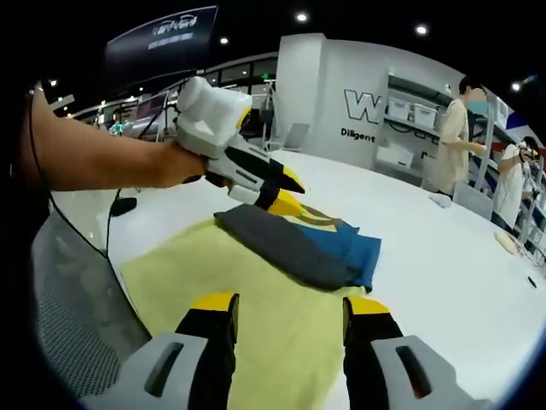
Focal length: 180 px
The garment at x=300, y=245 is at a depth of 33.7 centimetres.
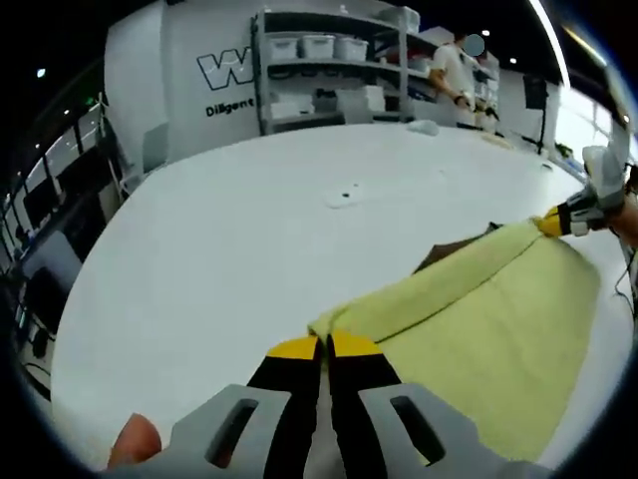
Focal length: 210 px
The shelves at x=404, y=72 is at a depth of 164.5 centimetres.
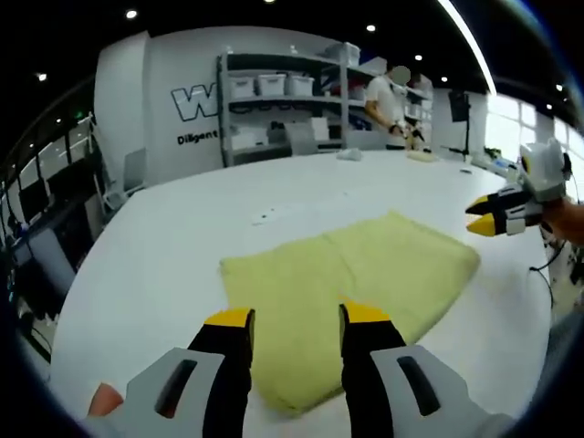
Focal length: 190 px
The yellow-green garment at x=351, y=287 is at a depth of 21.7 centimetres.
